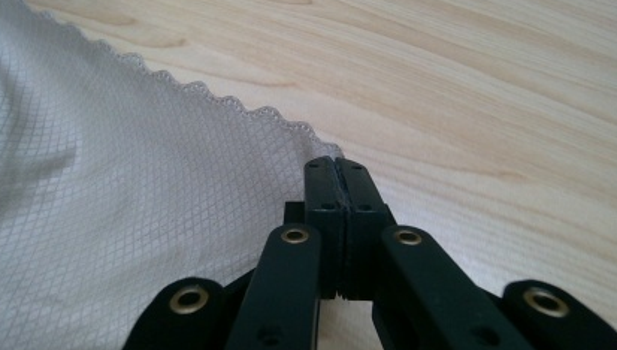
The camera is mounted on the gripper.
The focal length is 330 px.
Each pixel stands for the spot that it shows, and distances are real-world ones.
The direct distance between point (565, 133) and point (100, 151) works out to 20 cm.
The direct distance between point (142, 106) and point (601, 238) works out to 19 cm.
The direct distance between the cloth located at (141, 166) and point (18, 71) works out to 8 cm.
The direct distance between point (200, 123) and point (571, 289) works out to 15 cm.
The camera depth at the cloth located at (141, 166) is 11 cm.
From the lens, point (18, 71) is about 13 cm away.
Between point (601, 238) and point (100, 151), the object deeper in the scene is point (601, 238).
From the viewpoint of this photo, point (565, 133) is 16 cm away.
